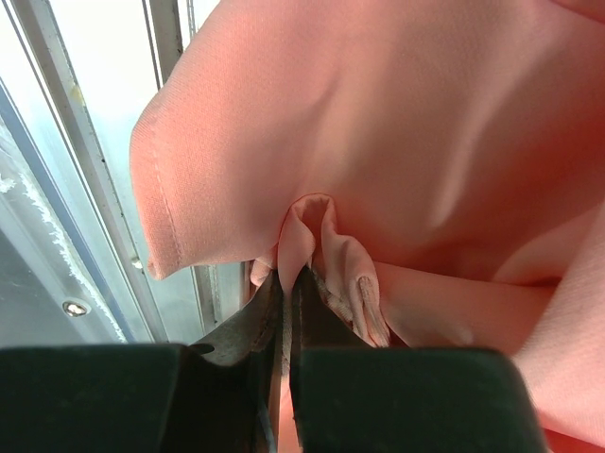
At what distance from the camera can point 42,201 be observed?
0.392ft

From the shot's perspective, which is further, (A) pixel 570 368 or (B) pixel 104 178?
(B) pixel 104 178

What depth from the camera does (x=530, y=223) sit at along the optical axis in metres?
0.092

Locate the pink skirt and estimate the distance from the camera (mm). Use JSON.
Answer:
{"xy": [397, 122], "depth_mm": 88}

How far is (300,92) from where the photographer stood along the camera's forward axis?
79 millimetres

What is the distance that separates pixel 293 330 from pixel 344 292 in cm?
3.8

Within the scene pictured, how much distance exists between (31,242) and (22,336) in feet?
0.369

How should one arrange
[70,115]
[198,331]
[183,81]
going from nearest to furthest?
[183,81]
[70,115]
[198,331]

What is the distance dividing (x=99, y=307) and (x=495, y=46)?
180 mm

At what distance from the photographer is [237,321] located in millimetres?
93

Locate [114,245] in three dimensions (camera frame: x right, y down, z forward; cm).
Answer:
(-6.9, 0.6, 13.5)

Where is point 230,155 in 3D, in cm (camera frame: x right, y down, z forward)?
(-1.6, -1.6, 7.8)

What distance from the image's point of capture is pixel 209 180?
0.078 metres

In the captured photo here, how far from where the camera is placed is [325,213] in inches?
4.41

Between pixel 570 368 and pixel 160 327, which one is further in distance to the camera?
pixel 160 327

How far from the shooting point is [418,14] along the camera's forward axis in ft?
0.227

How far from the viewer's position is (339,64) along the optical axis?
7.8cm

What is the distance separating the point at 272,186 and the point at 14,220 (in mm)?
98
